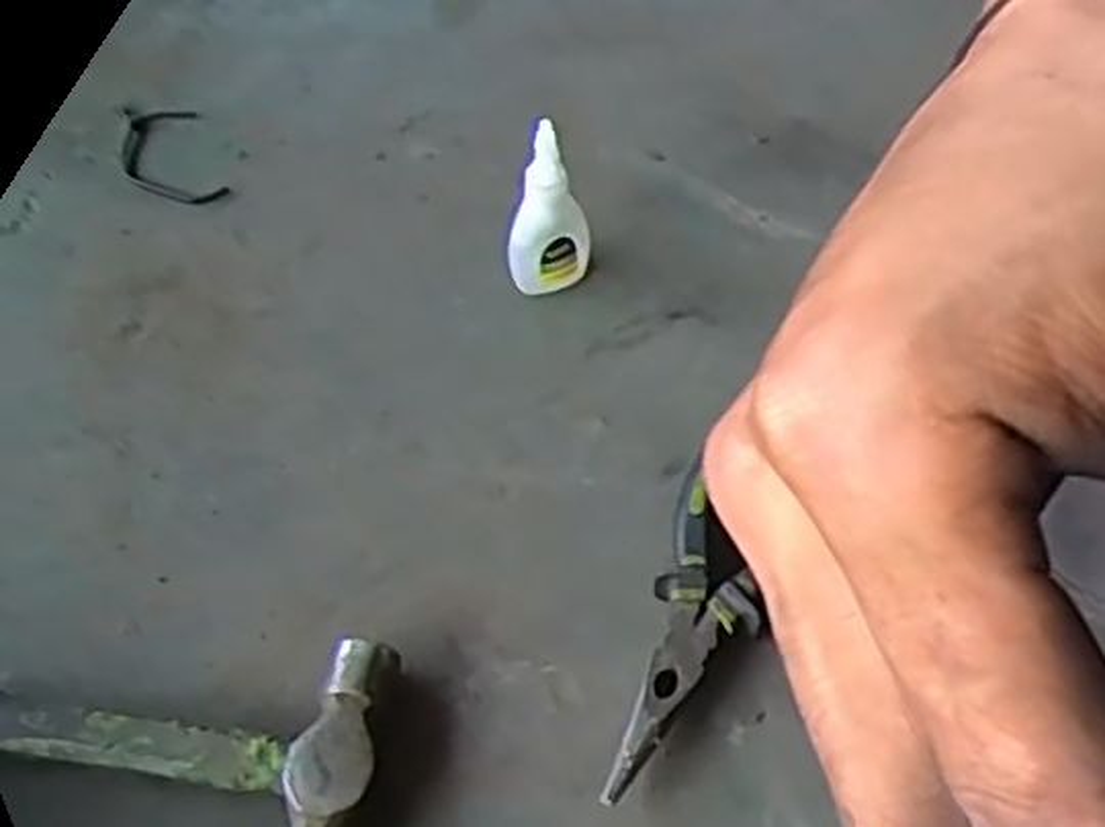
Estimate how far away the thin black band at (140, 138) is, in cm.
56.0
